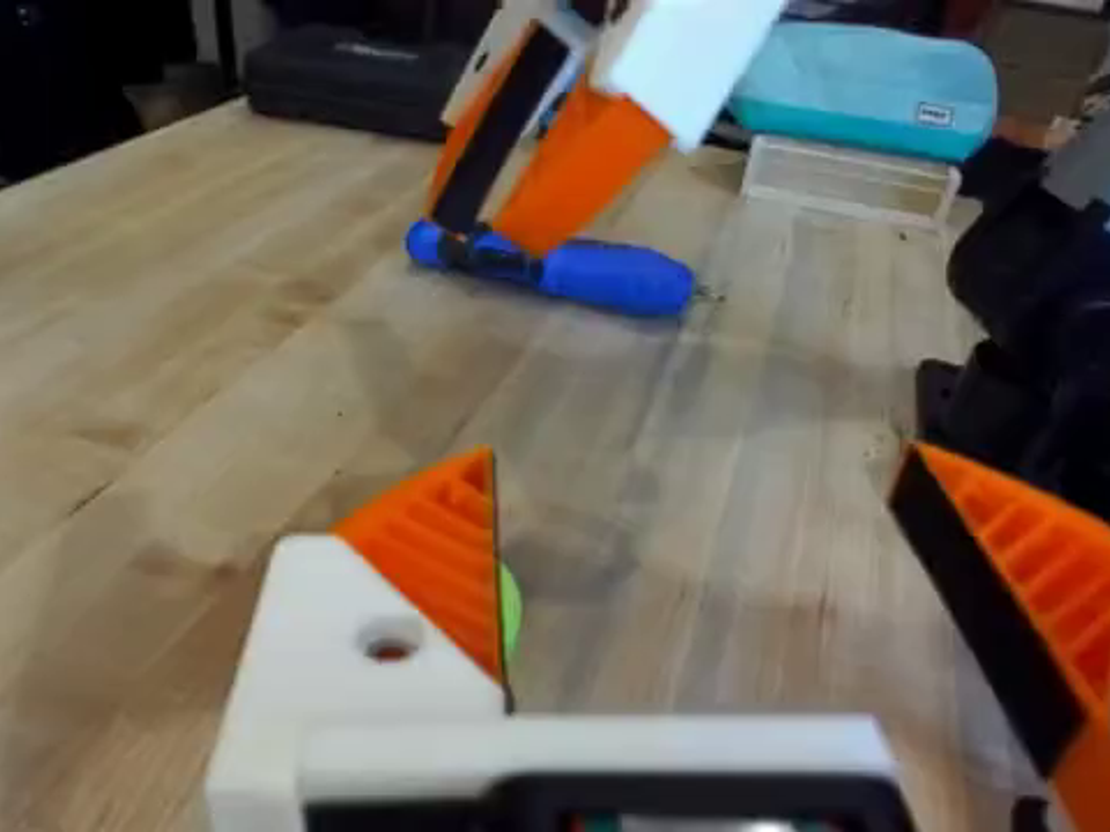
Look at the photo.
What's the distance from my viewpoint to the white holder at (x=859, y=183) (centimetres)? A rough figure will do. 78cm
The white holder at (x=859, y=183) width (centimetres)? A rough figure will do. 6cm
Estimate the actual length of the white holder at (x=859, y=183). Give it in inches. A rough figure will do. 7in
